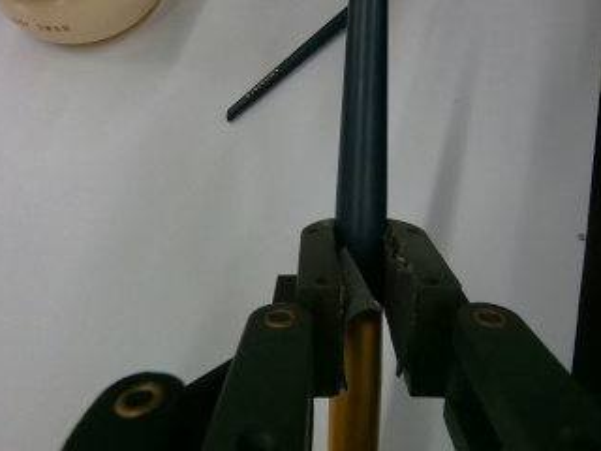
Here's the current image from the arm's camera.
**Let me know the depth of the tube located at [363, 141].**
about 8.8 cm

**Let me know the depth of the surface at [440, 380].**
about 6.8 cm

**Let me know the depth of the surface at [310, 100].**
about 21.4 cm

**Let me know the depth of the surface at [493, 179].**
about 18.5 cm

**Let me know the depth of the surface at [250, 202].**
about 19.9 cm

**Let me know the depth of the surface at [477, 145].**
about 19.2 cm

